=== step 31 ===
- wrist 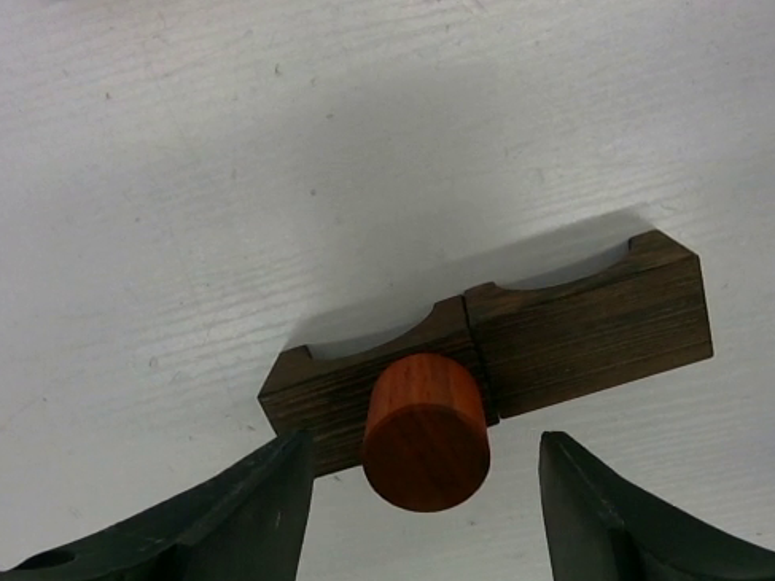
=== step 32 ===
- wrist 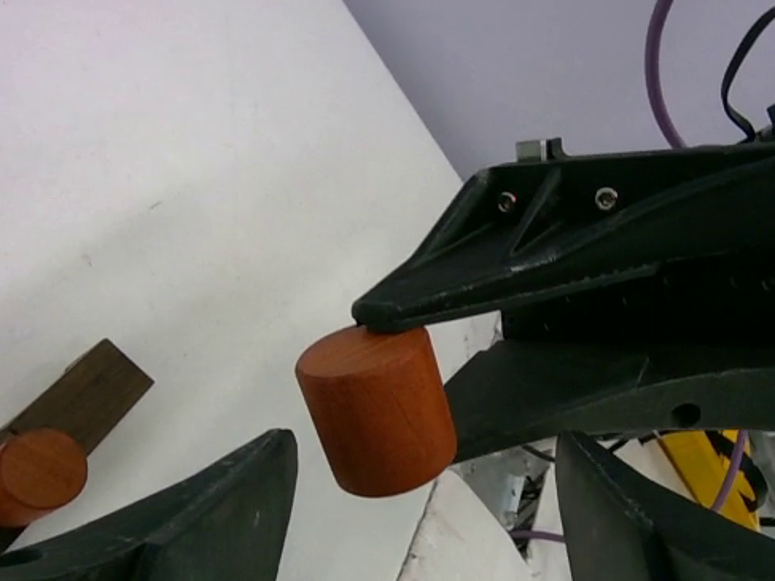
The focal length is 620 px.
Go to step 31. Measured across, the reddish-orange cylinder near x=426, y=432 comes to 3 centimeters.
